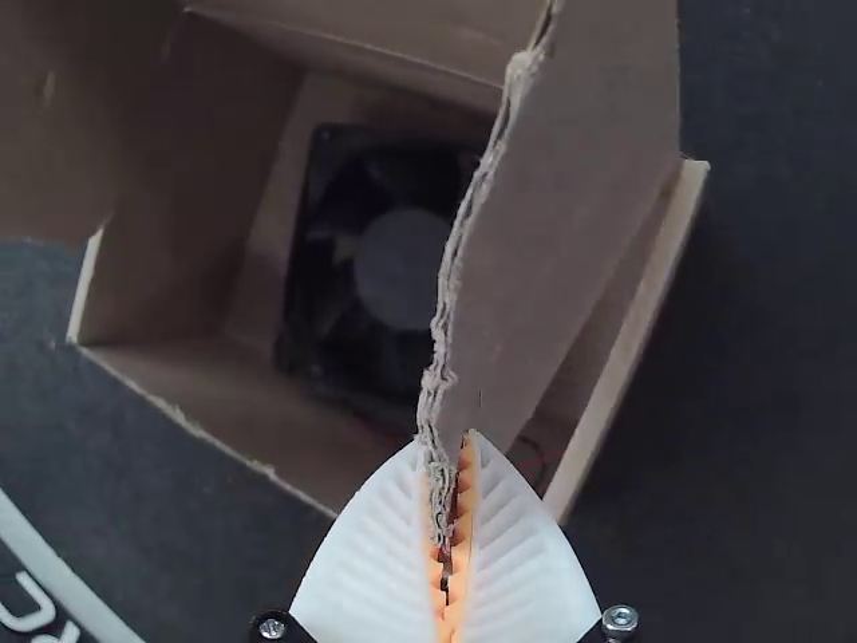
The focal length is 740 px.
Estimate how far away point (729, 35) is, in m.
0.238
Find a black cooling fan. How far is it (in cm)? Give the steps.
Position in the image: (382, 193)
Edges: (335, 399), (398, 135)
Apparent size = √((398 − 335)² + (399 − 135)²) = 271 px
Real size ≈ 9.9 cm
Distance = focal length × real size / apparent size = 740 × 9.9 / 271 = 27.0 cm
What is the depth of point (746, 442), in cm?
24.4
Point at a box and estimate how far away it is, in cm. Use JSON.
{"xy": [158, 119], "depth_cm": 22.3}
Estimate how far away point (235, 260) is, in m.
0.297
